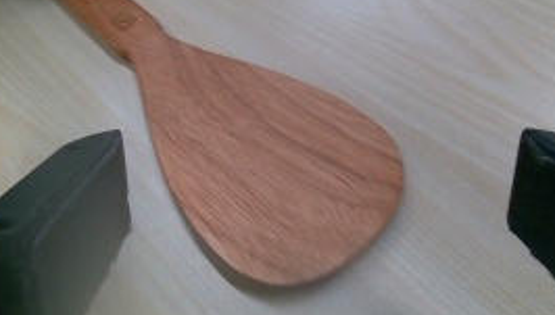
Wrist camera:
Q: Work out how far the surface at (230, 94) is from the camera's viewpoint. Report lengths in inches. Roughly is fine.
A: Approx. 7 inches.
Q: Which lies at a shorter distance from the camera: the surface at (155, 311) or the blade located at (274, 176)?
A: The surface at (155, 311).
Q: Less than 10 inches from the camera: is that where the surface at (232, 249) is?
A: Yes.
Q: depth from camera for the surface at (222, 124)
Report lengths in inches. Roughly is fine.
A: Approx. 7 inches.
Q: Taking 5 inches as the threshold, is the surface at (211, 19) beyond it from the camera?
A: Yes.
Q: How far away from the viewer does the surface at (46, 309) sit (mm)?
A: Approx. 66 millimeters.
